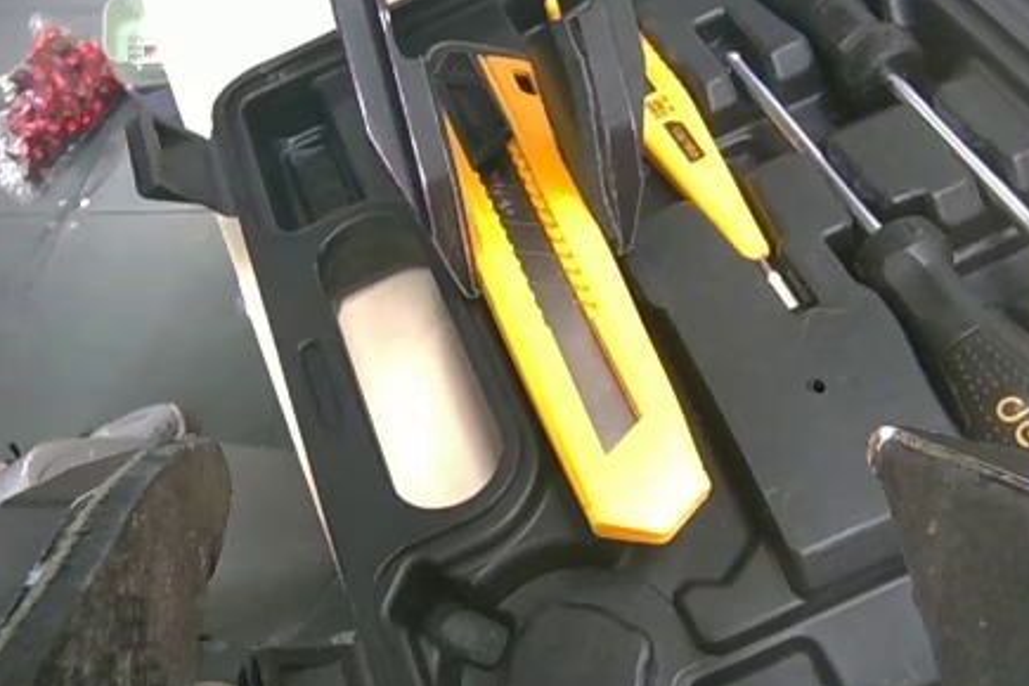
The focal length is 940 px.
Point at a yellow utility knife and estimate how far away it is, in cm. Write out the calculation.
Location: (599, 389)
Edge pixels: (498, 322), (619, 269)
Size in the image = √((619 - 498)² + (322 - 269)²) = 132 px
Real size ≈ 2.8 cm
Distance from the camera = focal length · real size / size in the image = 940 · 2.8 / 132 = 19.9 cm
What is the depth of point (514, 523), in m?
0.189
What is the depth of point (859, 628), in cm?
17.1
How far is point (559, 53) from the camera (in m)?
0.194
